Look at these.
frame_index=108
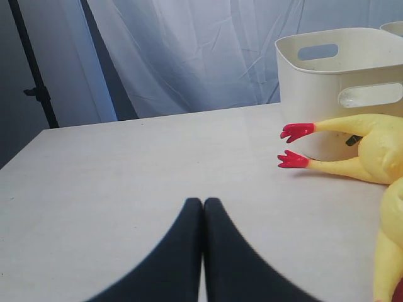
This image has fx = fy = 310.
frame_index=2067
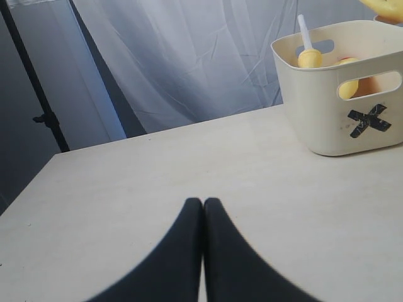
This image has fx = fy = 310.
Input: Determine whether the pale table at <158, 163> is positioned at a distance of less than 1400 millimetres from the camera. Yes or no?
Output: Yes.
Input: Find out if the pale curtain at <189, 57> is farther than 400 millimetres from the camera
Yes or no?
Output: Yes.
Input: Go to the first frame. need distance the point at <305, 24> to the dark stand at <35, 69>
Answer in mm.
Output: 662 millimetres.
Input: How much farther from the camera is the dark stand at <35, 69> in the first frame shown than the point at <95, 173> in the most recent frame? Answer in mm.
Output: 153 millimetres.
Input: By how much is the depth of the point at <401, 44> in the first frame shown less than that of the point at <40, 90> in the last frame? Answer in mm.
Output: 323 millimetres.
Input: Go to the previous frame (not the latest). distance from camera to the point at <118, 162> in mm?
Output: 551 millimetres.
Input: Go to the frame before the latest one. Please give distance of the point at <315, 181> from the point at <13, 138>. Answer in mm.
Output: 1006 millimetres.
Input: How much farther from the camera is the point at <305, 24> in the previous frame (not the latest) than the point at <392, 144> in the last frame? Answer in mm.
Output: 293 millimetres.
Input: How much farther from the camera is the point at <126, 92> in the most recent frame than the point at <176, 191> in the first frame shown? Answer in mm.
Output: 499 millimetres.
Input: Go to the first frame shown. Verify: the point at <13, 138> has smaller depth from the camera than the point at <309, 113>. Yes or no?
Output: No.
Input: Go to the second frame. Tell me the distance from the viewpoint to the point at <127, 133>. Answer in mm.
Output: 1044 millimetres.
